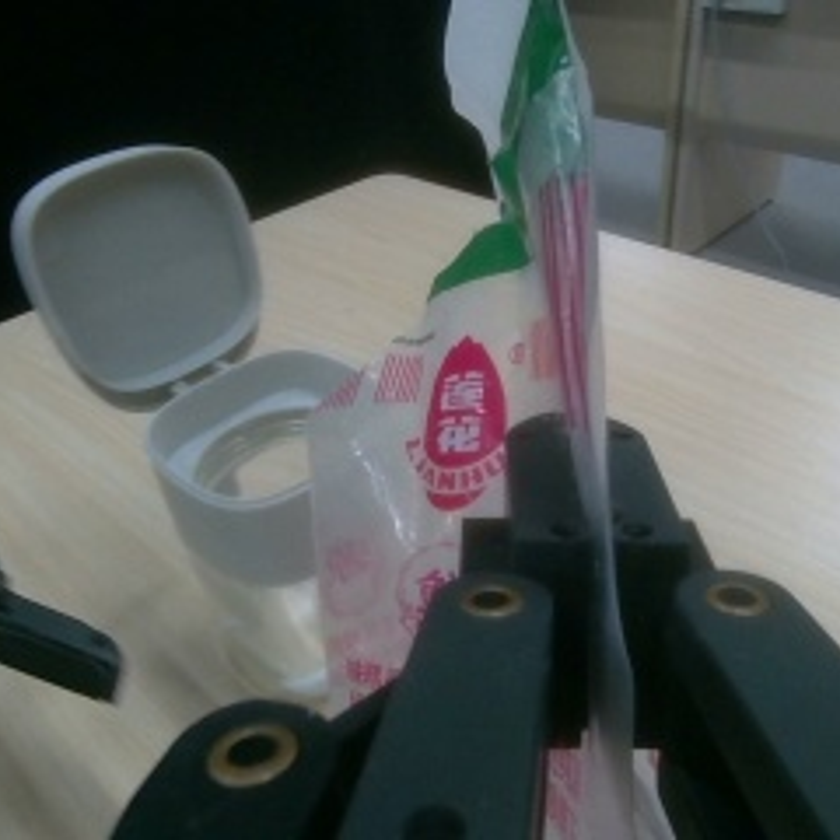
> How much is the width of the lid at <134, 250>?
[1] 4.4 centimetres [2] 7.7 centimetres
2
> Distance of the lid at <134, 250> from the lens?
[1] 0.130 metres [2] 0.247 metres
2
